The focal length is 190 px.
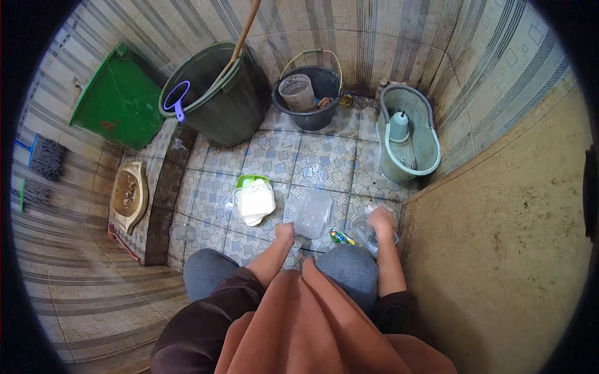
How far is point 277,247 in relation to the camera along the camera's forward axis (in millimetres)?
484

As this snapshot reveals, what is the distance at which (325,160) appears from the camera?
0.808 meters

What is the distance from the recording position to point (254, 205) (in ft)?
2.407

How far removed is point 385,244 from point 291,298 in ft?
0.838

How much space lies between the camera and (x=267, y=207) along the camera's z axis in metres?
0.712

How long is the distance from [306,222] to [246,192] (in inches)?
10.65

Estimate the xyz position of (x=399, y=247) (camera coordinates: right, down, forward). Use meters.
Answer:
(0.331, 0.190, 0.590)

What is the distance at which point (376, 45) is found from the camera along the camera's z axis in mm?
525

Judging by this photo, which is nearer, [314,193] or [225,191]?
[314,193]

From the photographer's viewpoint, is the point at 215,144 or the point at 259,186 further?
the point at 215,144

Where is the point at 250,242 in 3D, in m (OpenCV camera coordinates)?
(-0.236, 0.214, 0.790)

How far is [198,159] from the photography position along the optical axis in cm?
93.7

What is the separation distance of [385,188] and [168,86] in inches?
41.55

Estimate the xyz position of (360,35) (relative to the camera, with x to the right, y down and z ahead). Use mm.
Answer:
(203, -571, 500)

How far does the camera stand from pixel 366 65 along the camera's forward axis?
63.9 cm

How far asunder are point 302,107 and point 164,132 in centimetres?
77.7

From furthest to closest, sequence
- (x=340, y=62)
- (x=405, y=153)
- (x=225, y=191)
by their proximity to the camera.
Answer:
(x=225, y=191), (x=405, y=153), (x=340, y=62)

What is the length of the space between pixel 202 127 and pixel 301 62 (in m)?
0.537

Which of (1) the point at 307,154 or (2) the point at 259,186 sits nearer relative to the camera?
(2) the point at 259,186

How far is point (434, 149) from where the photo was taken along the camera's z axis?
1.863 feet

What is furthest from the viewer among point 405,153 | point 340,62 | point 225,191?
point 225,191

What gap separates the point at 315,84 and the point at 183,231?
0.979m

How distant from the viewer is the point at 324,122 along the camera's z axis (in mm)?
841
